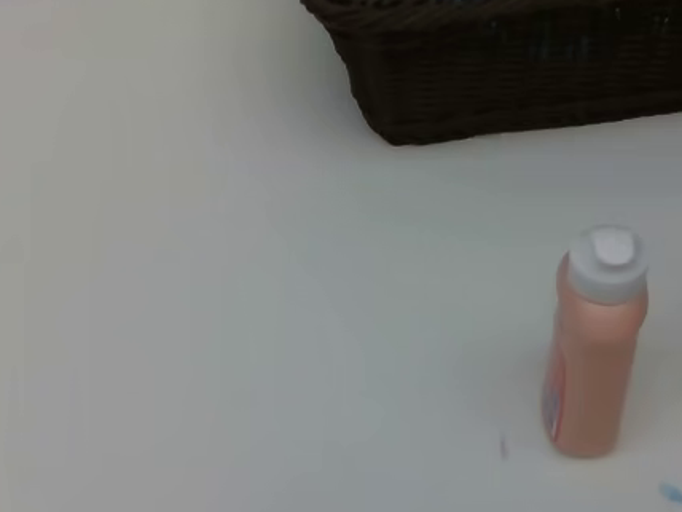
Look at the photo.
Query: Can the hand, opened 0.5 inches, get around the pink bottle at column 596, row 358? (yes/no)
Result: no
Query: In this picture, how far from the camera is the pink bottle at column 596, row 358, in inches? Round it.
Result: Its depth is about 14 inches.
